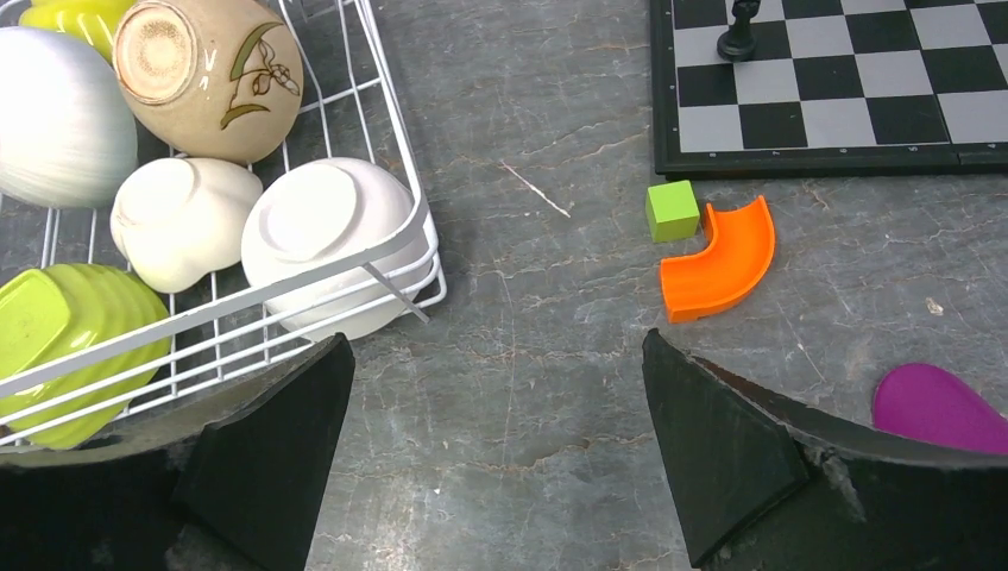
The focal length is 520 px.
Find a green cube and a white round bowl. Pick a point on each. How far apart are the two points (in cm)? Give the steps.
Green cube: pixel (673, 211), depth ~ 28.9 cm
White round bowl: pixel (187, 199), depth ~ 30.6 cm
Offset across the image ~ 28.5 cm
Depth offset = 30.6 - 28.9 = 1.7 cm
Total distance = sqrt(offset across the image**2 + depth offset**2) = sqrt(28.5**2 + 1.7**2) = 28.6 cm
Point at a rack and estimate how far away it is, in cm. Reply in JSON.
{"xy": [219, 339], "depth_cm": 24.9}
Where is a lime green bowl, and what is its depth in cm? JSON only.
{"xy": [71, 303], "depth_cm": 27.8}
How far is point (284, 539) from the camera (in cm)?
10.2
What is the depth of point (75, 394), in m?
0.251
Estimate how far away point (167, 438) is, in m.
0.075
